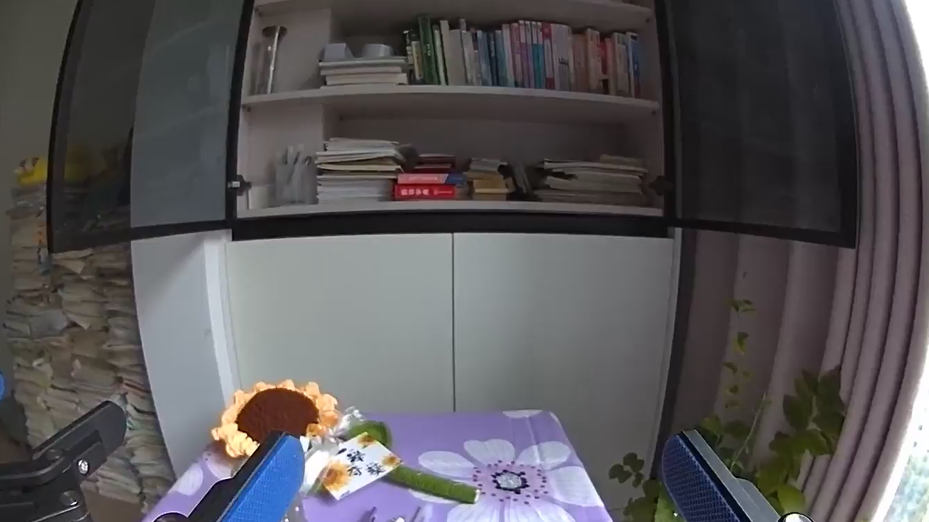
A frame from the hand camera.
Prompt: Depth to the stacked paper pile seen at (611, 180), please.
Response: 40.2 inches

